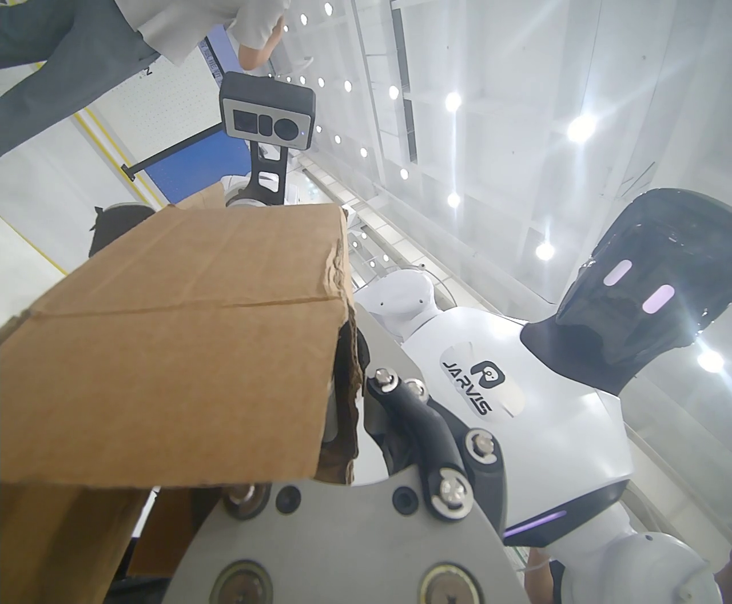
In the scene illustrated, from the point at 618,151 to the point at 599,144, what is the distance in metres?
0.218

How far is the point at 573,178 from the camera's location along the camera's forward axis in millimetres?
3333

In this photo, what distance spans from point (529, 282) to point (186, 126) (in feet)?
16.559

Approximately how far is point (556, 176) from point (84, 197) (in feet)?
16.084

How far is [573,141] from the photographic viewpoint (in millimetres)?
3131

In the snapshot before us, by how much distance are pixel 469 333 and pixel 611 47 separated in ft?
13.748

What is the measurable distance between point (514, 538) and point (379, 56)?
615.5cm

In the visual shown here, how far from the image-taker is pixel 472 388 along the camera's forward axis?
0.294 m

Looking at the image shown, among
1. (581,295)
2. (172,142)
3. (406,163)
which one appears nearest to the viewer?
(581,295)

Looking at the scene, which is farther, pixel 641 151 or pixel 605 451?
pixel 641 151

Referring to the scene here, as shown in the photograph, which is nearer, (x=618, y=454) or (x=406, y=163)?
(x=618, y=454)

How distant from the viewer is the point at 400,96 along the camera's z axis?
465.2 centimetres

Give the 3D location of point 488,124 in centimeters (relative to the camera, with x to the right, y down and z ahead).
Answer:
(199.6, -262.8, 381.2)

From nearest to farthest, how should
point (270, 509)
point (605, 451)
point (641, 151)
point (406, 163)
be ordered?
point (270, 509) → point (605, 451) → point (641, 151) → point (406, 163)

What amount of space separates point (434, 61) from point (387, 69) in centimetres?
95.4

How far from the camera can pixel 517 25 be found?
2.867 metres

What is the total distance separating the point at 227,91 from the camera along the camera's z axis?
0.175 metres

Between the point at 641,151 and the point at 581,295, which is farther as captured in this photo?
the point at 641,151

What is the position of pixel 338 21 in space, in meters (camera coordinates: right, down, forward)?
(-0.194, -5.058, 4.530)

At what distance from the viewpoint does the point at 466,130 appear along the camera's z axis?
13.493 feet

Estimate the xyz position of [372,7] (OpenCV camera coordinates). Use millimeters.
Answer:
(358, -4709, 3981)

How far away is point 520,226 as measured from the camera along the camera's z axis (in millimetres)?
4149

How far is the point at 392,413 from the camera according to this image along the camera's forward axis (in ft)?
0.270
